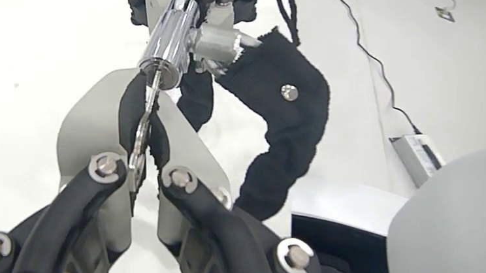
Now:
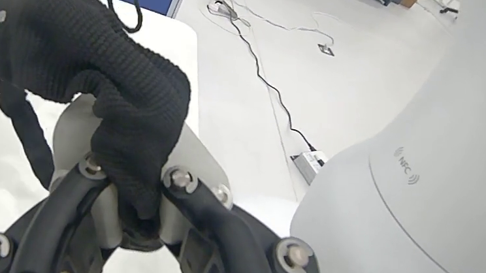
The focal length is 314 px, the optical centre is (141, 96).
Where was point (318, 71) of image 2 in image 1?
[433, 40]
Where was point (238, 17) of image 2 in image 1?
out of view
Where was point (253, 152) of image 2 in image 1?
[345, 131]
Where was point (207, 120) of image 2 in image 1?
hidden
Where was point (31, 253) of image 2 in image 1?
on the gripper
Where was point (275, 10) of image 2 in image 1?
out of view
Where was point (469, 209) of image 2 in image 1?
out of view
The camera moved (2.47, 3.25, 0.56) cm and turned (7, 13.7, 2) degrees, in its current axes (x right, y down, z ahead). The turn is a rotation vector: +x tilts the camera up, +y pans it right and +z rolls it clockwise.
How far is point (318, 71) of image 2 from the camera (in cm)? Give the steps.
In image 1: (433, 40)
Lens distortion: too large to triangulate
Depth ≈ 216.0 cm
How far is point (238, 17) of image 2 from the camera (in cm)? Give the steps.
In image 1: out of view, so can't triangulate
Depth ≈ 238.7 cm
